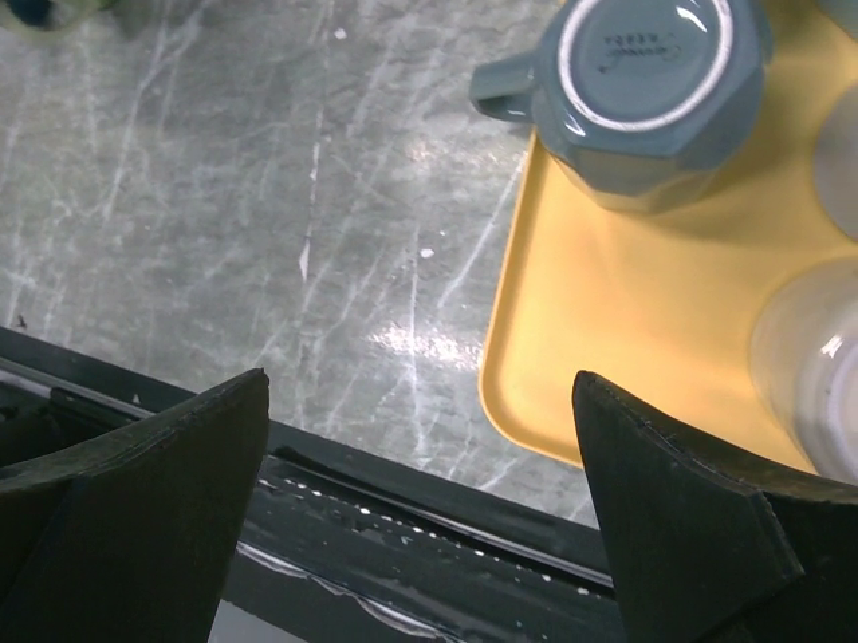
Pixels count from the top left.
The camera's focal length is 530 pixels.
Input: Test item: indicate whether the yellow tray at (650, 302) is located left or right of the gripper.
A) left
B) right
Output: B
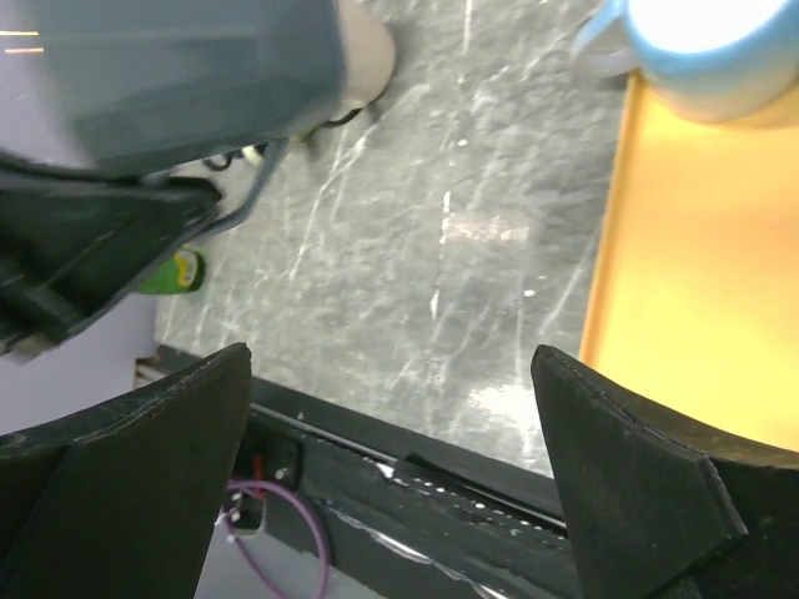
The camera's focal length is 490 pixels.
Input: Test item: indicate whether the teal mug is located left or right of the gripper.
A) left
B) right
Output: B
